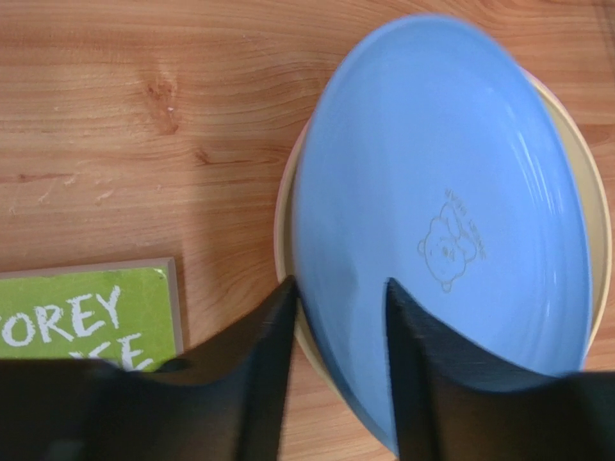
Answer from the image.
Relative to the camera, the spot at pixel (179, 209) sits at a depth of 20.8 cm.
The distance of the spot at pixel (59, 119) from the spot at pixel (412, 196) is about 16.1 cm.
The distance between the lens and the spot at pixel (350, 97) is 16.3 cm.
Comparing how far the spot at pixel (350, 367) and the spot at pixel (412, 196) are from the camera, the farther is the spot at pixel (412, 196).
